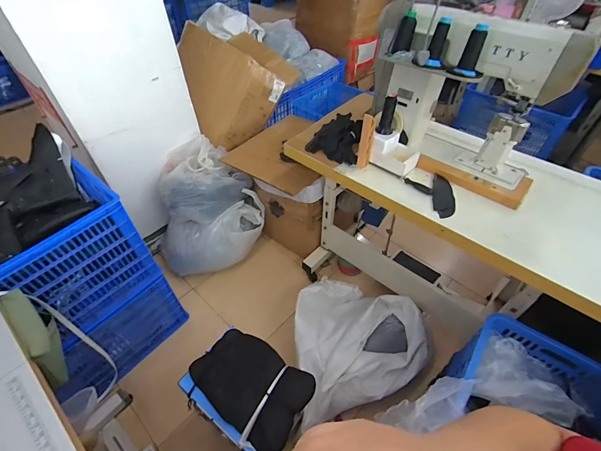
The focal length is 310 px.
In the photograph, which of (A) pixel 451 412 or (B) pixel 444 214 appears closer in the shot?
(A) pixel 451 412

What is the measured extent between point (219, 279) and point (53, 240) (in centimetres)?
86.7

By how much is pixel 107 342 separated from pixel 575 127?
117.31 inches

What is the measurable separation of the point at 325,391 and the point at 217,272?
0.859 metres

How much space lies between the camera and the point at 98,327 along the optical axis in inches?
45.79

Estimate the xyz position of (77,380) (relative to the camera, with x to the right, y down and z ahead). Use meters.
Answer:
(-0.830, 0.575, 1.171)

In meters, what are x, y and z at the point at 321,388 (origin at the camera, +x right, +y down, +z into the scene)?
(0.082, 0.634, 1.226)

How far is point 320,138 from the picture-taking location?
114.6cm

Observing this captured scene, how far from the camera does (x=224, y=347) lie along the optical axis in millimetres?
1007

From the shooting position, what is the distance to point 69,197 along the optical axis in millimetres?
1072

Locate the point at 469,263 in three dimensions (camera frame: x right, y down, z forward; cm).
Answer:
(86.7, 19.5, 161.6)

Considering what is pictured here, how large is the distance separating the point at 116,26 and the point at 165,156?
569 millimetres

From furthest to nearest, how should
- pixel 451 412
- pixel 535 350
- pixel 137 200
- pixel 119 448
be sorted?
pixel 137 200 → pixel 119 448 → pixel 535 350 → pixel 451 412

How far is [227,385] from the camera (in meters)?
0.925

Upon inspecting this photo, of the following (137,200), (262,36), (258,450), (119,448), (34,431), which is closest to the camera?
(34,431)

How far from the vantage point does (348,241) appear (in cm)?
153.2

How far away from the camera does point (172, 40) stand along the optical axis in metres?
1.311

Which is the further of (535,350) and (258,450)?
(535,350)

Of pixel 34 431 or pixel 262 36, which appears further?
pixel 262 36

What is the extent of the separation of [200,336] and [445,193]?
4.093 feet

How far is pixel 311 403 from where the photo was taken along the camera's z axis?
1.231m

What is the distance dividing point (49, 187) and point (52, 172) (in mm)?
53

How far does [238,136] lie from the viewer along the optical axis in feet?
5.911
